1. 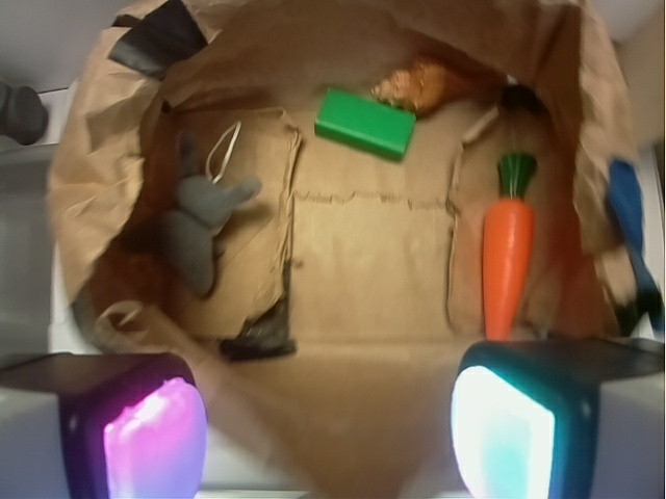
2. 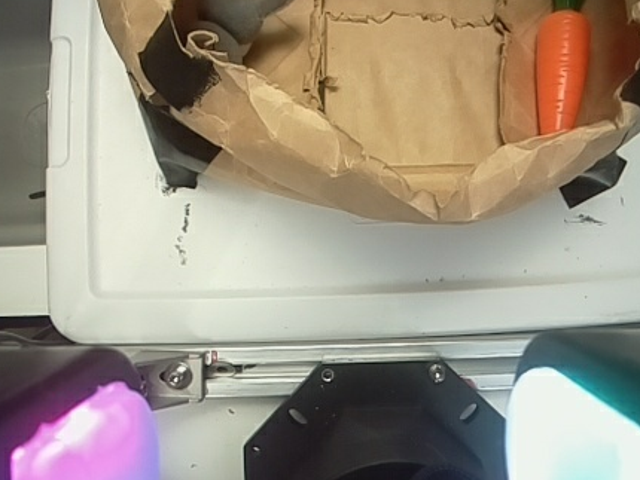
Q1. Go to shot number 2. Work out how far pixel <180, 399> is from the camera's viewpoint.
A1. Roughly 281 mm.

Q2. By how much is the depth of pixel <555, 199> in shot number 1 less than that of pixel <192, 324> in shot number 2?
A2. 71 mm.

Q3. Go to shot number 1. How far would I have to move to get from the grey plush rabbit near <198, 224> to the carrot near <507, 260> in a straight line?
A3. Roughly 187 mm.

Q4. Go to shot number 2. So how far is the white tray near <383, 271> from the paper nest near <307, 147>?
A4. Roughly 128 mm.

